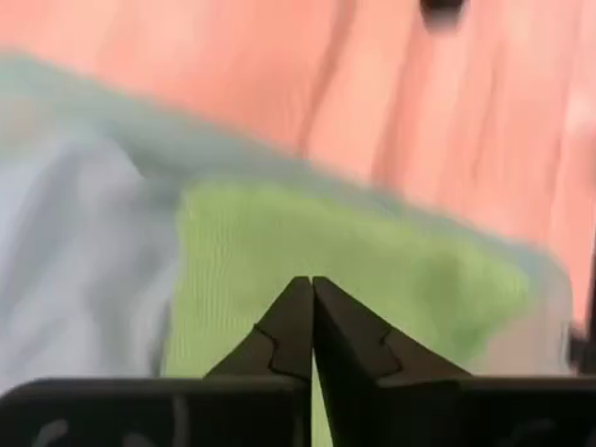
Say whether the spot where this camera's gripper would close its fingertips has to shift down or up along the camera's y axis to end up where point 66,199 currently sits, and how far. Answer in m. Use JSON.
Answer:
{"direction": "up", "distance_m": 0.031}

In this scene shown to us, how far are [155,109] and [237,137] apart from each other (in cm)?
4.3

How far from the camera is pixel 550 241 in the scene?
280mm

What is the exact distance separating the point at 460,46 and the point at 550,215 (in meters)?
0.13

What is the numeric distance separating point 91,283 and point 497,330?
0.23m

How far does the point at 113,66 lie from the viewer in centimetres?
19.3

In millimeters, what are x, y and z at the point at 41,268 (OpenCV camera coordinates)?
(-113, 20, 169)

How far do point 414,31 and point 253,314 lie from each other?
8.13 inches

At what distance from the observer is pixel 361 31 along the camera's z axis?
24.9 cm

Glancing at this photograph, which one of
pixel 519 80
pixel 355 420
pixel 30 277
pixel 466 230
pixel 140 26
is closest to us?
pixel 355 420

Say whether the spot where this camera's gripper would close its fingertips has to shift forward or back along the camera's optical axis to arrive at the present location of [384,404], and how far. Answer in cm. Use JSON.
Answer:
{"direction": "back", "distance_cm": 5.4}

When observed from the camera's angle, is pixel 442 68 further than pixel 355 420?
Yes

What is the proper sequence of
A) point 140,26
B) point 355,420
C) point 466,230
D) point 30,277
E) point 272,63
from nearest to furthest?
point 355,420
point 30,277
point 140,26
point 272,63
point 466,230

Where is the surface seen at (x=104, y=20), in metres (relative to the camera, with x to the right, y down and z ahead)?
(-0.096, -0.101, 0.194)

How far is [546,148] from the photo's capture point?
0.957 ft

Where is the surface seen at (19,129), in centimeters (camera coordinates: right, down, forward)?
(-12.6, -4.2, 17.4)

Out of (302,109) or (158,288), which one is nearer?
(158,288)

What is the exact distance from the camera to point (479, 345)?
0.24 meters

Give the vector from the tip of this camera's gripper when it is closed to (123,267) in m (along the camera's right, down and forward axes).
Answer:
(-0.083, 0.000, 0.067)

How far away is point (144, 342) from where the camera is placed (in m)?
0.17

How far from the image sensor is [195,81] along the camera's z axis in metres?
0.21

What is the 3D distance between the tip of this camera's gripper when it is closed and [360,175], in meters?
0.14

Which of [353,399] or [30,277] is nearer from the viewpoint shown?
[353,399]

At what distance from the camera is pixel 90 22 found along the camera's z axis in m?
0.19

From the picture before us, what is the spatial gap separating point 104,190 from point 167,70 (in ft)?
0.23

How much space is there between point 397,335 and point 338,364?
0.01m

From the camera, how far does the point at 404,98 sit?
0.829 feet
